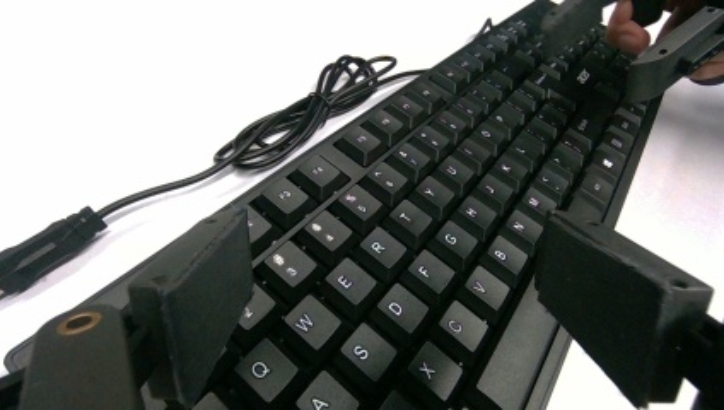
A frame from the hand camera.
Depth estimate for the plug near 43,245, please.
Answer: 12.8 cm.
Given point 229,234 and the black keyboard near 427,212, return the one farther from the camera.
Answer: The black keyboard near 427,212.
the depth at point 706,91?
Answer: 30.9 cm.
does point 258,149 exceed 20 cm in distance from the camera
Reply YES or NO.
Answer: NO.
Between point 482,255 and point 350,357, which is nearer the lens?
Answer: Point 350,357.
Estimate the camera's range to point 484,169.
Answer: 17.9 cm.
